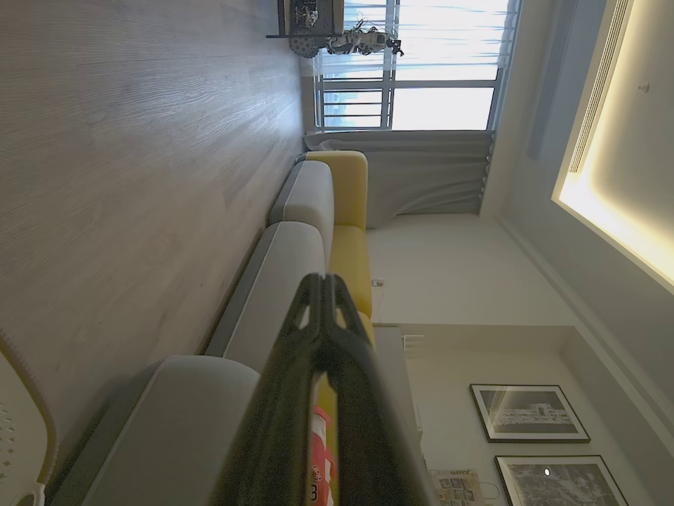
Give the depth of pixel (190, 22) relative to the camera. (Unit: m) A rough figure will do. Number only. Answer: 1.05
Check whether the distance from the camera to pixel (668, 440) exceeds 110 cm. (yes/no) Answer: Yes.
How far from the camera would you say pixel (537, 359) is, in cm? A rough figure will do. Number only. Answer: 276
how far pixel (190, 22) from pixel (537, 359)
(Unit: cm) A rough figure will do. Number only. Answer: 311
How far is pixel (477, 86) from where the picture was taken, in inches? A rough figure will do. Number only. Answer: 153
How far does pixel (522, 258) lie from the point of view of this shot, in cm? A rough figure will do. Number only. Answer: 357
